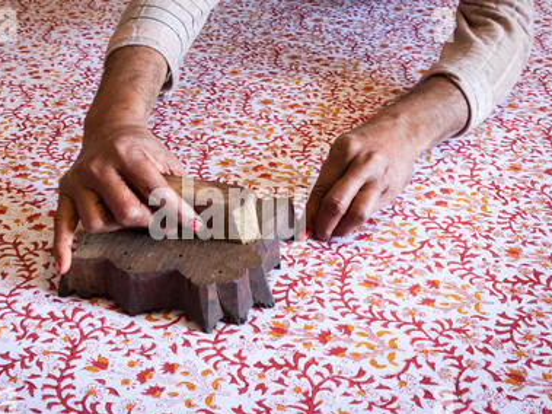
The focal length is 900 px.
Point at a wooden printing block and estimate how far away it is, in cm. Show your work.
Location: (178, 271)
Opposite edges: (61, 277), (277, 266)
Size in the image = sqrt((277 - 61)**2 + (277 - 266)**2) = 216 px
Actual size ~ 19.5 cm
Distance from the camera = focal length * actual size / size in the image = 900 * 19.5 / 216 = 81.2 cm
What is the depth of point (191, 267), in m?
0.801
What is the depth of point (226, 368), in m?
0.773
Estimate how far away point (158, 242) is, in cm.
83.3
